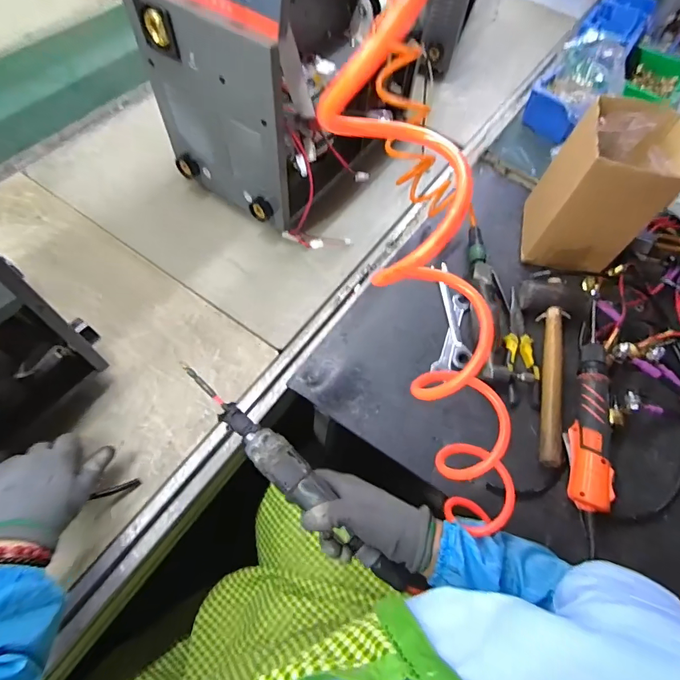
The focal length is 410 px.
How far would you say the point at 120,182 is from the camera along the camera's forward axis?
0.768 m

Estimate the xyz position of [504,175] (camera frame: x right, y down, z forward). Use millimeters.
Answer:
(333, -334, 826)

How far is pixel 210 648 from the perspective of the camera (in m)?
0.575

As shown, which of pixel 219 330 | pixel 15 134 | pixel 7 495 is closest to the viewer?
pixel 7 495

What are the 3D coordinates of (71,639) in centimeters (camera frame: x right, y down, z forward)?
(-29.0, 32.4, 44.4)

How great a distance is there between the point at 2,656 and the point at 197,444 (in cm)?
26.2

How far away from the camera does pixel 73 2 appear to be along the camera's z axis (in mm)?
1253

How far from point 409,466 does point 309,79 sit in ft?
1.824

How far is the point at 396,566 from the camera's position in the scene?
17.00 inches

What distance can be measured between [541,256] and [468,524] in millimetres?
461

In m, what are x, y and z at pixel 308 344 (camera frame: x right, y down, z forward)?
(-0.048, 0.008, 0.633)

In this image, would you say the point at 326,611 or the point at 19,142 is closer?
the point at 326,611

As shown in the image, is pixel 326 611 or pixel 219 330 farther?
pixel 219 330

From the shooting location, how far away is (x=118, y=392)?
585mm

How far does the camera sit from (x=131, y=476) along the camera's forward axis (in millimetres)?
529

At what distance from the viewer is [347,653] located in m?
0.298

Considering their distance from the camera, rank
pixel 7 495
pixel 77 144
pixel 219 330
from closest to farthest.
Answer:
1. pixel 7 495
2. pixel 219 330
3. pixel 77 144

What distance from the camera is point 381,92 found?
58.5 centimetres

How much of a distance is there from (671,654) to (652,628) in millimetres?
24

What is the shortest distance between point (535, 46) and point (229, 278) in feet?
3.385

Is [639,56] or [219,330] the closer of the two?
[219,330]

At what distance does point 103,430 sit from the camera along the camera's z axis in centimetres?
55.2

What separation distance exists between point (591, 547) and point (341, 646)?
0.353 m
